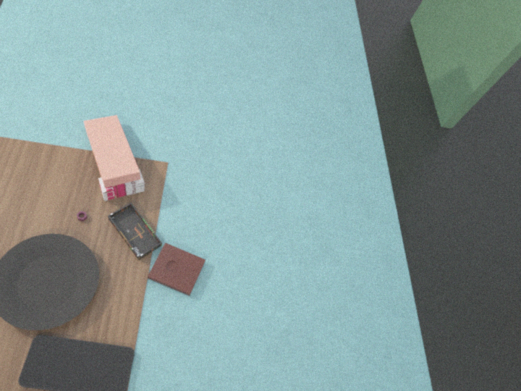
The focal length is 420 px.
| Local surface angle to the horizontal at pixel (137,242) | 0° |
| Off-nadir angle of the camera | 32° |
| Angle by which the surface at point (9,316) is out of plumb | 72° |
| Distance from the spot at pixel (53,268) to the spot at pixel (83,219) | 4 in |
